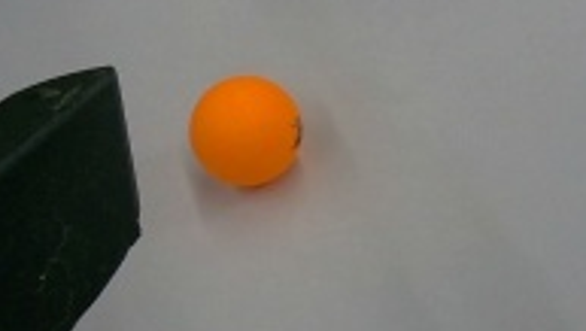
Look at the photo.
Operator: Estimate the distance from the camera to point (344, 177).
A. 15.9 cm
B. 6.3 cm
C. 25.3 cm
D. 10.0 cm
Robot: C. 25.3 cm
Operator: What distance is there between point (256, 28) and point (83, 329)?
A. 14.9 cm
B. 27.1 cm
Robot: A. 14.9 cm
Operator: Estimate the distance from the camera to point (256, 28).
A. 31.3 cm
B. 53.7 cm
Robot: A. 31.3 cm
Operator: Depth of point (83, 34) from the viewer?
A. 58.7 cm
B. 33.1 cm
Robot: B. 33.1 cm
